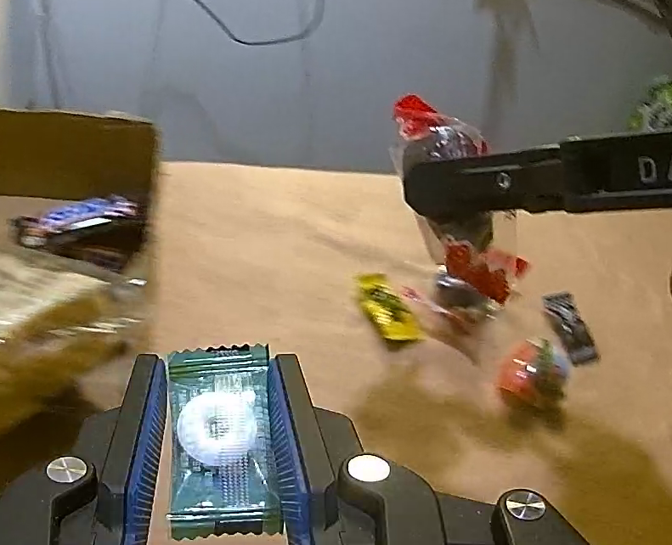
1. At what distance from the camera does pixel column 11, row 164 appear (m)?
It's 0.280 m away.
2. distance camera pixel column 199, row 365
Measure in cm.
About 11.8 cm.
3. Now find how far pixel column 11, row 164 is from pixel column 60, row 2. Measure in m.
approx 0.446 m
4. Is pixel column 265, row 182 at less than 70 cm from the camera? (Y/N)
Y
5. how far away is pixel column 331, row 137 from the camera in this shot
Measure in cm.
I'd say 83.4 cm.
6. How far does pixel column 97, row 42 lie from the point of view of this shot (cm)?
It's about 62.5 cm away.
